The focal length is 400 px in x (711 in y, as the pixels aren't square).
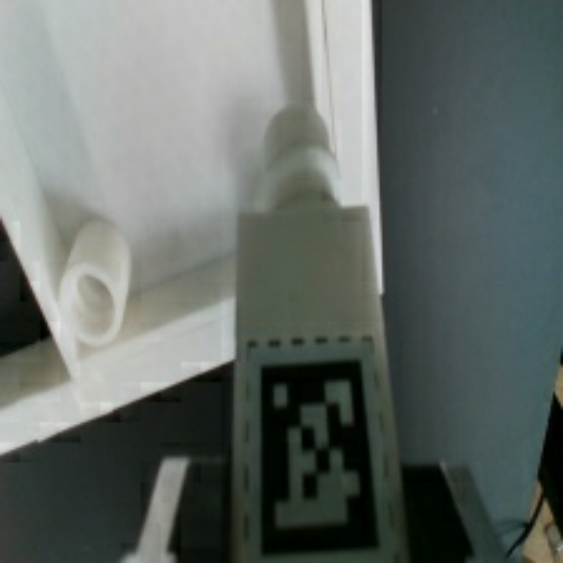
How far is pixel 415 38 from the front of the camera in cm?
21.3

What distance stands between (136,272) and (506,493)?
343mm

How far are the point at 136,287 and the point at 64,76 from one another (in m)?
0.077

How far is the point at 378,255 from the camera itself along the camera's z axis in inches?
8.79

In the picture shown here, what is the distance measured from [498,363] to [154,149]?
0.866ft

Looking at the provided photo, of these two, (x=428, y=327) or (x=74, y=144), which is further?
(x=428, y=327)

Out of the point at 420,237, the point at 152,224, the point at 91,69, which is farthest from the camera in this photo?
the point at 420,237

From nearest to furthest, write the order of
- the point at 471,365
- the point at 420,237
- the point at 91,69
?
the point at 91,69 < the point at 420,237 < the point at 471,365

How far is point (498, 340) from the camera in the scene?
29.9 centimetres

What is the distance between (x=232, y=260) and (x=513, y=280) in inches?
7.73

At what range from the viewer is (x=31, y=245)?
0.205 metres

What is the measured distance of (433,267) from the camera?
0.268 meters

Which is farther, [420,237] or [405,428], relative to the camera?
[405,428]

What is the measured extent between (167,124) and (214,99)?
0.027 m

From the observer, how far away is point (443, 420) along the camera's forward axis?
0.325 metres

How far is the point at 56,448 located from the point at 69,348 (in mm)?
94

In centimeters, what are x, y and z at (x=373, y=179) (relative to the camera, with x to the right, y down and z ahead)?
(4.5, -2.8, 20.4)

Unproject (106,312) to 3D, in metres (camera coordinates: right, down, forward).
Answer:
(-0.102, 0.011, 0.227)

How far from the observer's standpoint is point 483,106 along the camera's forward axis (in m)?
0.230

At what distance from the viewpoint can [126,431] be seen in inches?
11.55

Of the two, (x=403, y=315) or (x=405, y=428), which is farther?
(x=405, y=428)

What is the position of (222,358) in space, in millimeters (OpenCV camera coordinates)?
(-38, 27, 237)

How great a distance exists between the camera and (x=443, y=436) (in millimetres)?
331
